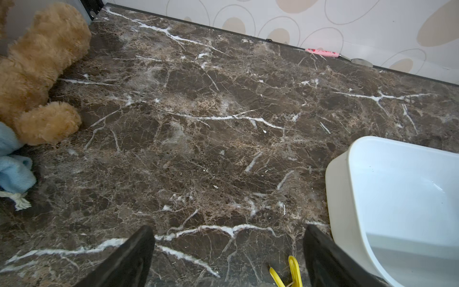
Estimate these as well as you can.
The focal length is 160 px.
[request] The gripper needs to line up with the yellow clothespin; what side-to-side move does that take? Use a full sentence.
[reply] Lining my fingers up with the yellow clothespin takes a sideways move of 83 mm right.
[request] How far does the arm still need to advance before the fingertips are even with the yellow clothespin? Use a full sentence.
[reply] The forward offset of the yellow clothespin from the gripper's fingertips along the tool axis is 44 mm.
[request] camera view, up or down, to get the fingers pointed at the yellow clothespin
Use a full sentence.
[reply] To aim directly at the yellow clothespin, the end effector must shift, in its own camera frame, down.
